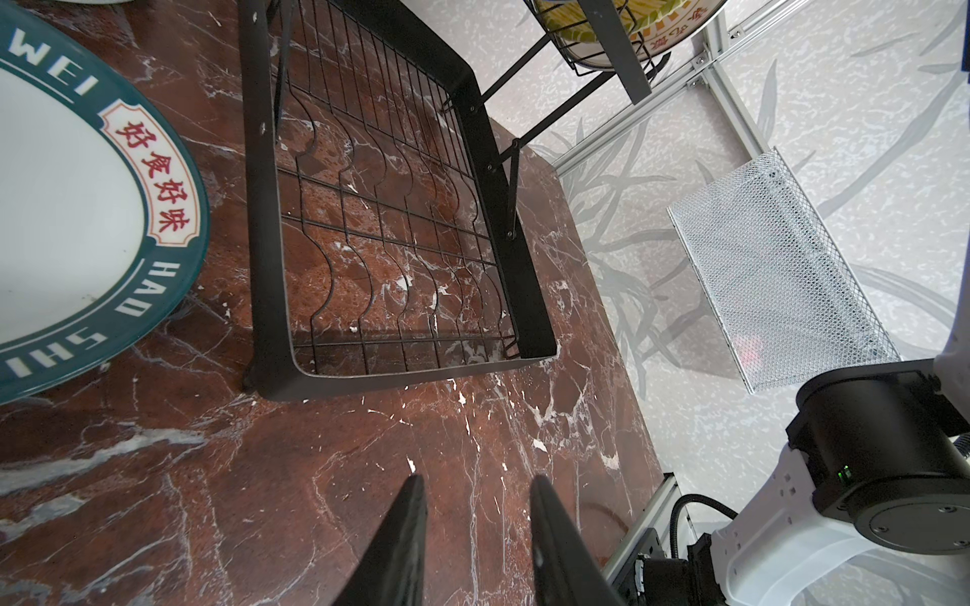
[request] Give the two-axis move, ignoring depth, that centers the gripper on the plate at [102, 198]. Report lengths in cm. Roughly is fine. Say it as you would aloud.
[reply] Left: twenty-one centimetres; up: five centimetres
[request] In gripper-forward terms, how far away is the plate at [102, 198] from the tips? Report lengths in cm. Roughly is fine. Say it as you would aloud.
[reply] Thirteen centimetres
